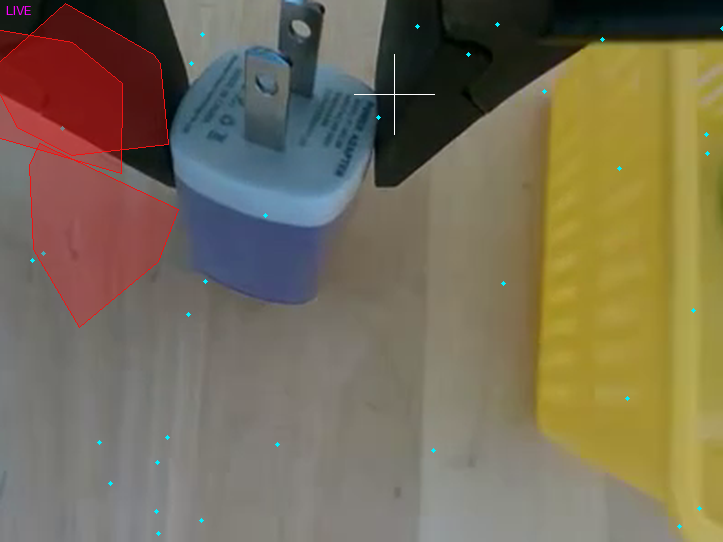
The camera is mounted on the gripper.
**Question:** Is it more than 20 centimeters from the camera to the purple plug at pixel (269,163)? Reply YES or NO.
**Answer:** NO

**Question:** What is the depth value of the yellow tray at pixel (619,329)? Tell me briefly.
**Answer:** Depth: 9.5 centimeters.

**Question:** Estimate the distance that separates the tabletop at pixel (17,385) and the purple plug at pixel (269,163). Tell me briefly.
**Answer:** Close to 6.4 centimeters.

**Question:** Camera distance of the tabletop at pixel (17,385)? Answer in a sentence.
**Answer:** It's about 10.6 centimeters away.

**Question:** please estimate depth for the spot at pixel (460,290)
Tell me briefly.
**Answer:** 13.6 centimeters from the camera.

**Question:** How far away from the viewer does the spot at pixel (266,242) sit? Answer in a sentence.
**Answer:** It's roughly 9.9 centimeters from the lens.

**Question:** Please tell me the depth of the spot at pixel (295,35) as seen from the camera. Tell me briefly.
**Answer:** Looks like 8.7 centimeters.

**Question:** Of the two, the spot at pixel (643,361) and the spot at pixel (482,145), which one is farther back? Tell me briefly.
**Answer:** Probably the spot at pixel (482,145).

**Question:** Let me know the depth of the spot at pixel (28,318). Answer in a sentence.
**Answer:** I'd estimate 10.9 centimeters.

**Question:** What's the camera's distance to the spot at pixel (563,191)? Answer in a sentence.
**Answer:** The spot at pixel (563,191) sits about 12.6 centimeters away.

